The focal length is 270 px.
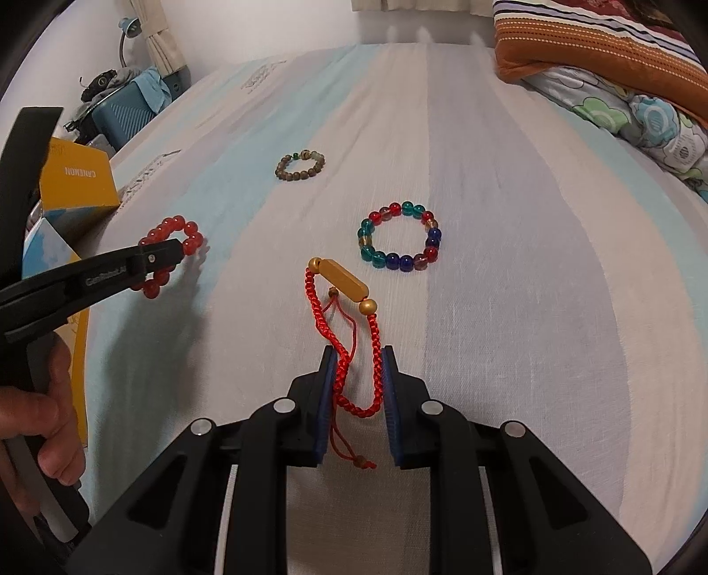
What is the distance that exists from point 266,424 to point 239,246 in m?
0.179

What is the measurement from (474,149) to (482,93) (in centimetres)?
29.3

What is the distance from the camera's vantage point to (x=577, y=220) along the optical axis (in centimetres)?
18.9

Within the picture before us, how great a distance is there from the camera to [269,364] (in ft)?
0.489

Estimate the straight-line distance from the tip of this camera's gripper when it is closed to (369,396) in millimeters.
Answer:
21

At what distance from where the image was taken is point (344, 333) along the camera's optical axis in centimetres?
15.6

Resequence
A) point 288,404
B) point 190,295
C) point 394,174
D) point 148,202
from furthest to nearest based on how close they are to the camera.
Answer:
1. point 148,202
2. point 394,174
3. point 190,295
4. point 288,404

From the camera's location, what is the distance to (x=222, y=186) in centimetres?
27.7

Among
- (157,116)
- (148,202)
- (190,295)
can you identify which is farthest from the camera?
(157,116)

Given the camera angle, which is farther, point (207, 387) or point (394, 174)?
point (394, 174)

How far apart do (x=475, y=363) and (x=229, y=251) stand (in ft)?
0.657

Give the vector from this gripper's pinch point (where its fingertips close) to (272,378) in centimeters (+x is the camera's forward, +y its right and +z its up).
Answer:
(1.5, -5.2, -1.5)

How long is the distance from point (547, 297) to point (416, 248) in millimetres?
99

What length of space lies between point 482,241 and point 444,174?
9.3 cm

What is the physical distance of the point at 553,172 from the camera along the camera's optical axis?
0.236 meters

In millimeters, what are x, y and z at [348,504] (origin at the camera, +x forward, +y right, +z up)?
(104, -6, -107)

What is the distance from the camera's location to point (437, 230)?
18.5 cm

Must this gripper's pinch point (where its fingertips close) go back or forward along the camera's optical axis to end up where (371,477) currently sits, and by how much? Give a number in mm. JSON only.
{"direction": "back", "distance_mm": 18}

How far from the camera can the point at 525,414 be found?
11.7cm

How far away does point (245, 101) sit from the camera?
53.7cm

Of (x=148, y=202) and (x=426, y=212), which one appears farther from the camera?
(x=148, y=202)

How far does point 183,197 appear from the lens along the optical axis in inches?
11.09

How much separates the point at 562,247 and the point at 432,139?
0.199 meters

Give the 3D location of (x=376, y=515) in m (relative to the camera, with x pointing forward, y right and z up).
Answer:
(0.100, 0.007, -0.112)

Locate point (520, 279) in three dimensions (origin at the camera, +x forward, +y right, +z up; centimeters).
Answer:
(16.2, 10.7, 0.6)

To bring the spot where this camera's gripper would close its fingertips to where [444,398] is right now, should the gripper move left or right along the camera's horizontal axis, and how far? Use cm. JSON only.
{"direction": "right", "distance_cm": 4.2}

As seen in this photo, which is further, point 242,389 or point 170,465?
point 242,389
